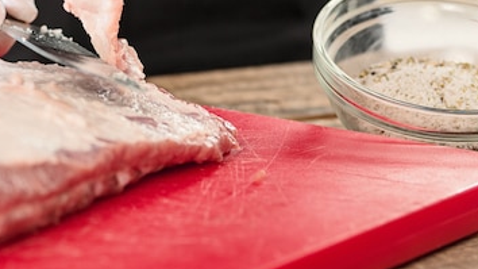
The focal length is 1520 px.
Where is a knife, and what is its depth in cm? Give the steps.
Position in the image: (62, 50)
Endpoints: (3, 22), (138, 85)
Size in pixels = √((138 − 3)² + (85 − 22)²) = 149 px
Physical size ≈ 7.4 cm
Distance = focal length × physical size ÷ size in pixels = 1520 × 7.4 ÷ 149 = 75.5 cm
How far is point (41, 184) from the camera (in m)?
0.619
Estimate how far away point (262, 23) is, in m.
0.985
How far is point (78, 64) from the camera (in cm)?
74.1
